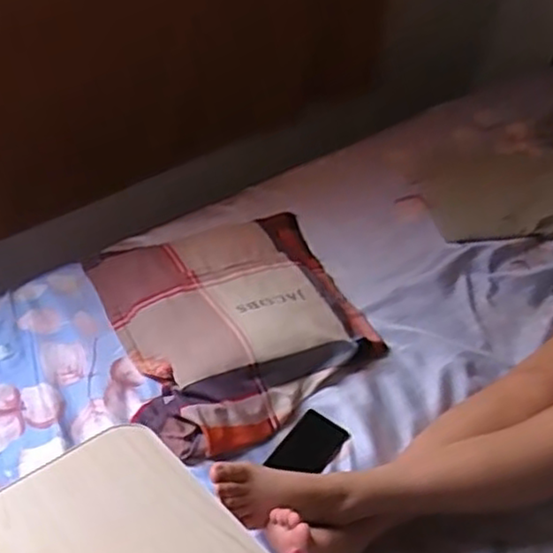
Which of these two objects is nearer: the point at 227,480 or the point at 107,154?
the point at 227,480

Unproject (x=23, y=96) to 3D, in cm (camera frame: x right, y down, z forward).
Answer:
(-56.7, -39.7, 157.9)

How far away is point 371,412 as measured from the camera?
1091 mm

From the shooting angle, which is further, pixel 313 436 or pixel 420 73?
pixel 420 73

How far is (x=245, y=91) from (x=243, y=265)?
2.726 ft

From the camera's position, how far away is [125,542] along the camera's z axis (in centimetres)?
62.1

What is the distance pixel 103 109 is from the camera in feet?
5.660

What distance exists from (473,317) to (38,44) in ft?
3.392

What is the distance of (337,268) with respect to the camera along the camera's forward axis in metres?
1.328

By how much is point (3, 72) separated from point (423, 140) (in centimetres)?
91.3

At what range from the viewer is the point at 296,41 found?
1860 mm

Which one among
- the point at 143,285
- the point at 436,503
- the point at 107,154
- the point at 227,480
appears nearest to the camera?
the point at 227,480

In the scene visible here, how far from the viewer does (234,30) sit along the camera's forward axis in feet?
5.680

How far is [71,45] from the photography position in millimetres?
1534

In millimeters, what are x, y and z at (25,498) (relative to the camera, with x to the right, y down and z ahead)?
(-243, 213, 629)

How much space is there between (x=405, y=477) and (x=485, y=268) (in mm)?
567

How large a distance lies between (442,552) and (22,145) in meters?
1.332

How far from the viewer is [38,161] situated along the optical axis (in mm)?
1748

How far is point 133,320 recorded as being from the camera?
1138 millimetres

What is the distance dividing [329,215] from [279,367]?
0.449 meters

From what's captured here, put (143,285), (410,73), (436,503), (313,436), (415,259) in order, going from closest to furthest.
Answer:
1. (436,503)
2. (313,436)
3. (143,285)
4. (415,259)
5. (410,73)

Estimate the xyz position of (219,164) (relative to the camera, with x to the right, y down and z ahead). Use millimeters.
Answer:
(-141, -265, 1733)

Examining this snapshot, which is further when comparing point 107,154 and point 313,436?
point 107,154
